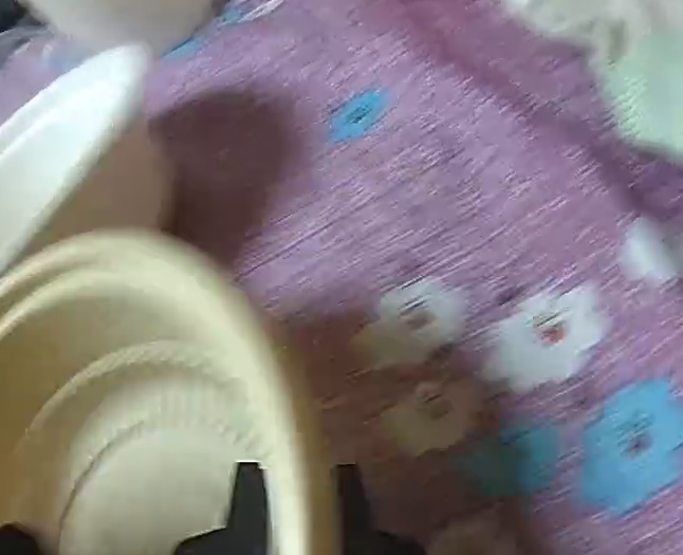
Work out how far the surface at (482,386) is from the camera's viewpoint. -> around 0.144 meters
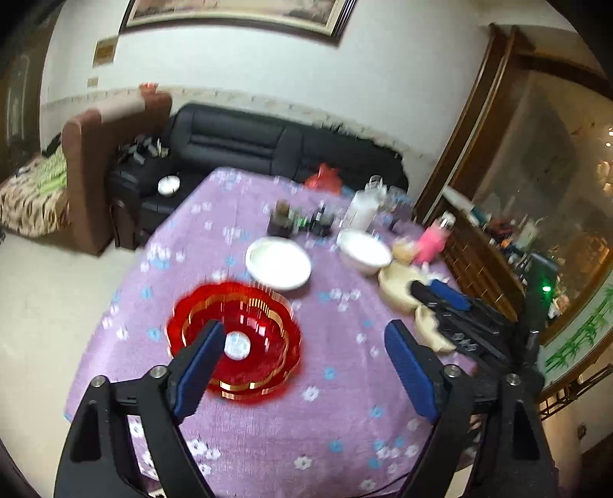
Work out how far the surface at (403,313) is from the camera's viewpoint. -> around 0.528 meters
